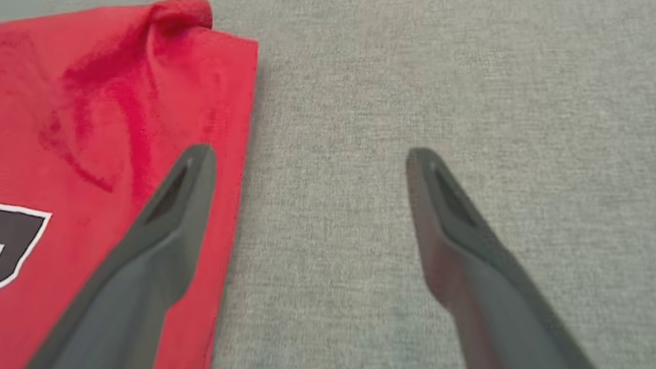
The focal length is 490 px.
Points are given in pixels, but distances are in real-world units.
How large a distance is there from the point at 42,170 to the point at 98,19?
0.08 meters

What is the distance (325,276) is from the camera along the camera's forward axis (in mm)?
201

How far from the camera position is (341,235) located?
208mm

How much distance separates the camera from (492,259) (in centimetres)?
8.1

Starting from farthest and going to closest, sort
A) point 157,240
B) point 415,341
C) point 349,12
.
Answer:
1. point 349,12
2. point 415,341
3. point 157,240

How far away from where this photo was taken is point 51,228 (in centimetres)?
22.2

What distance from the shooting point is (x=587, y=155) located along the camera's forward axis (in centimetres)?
21.4

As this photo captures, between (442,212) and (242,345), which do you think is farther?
(242,345)

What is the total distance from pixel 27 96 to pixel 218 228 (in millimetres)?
135

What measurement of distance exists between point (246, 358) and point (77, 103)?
0.15 meters

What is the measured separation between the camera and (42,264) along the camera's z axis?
214 millimetres

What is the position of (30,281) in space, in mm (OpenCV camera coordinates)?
(-131, 43, 211)

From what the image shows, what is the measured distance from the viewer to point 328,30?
0.27 m

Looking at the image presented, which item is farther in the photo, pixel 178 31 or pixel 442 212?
pixel 178 31

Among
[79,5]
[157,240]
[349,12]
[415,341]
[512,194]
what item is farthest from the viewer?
[79,5]

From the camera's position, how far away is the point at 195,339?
188 millimetres

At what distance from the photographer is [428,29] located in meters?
0.26

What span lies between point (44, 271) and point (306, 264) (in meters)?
0.12

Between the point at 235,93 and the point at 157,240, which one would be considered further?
the point at 235,93

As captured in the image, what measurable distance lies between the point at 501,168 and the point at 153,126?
0.524 feet

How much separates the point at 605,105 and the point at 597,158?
30 millimetres

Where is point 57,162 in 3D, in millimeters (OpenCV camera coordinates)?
(-136, -10, 235)

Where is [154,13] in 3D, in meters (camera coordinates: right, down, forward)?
(-0.089, -0.087, 0.234)
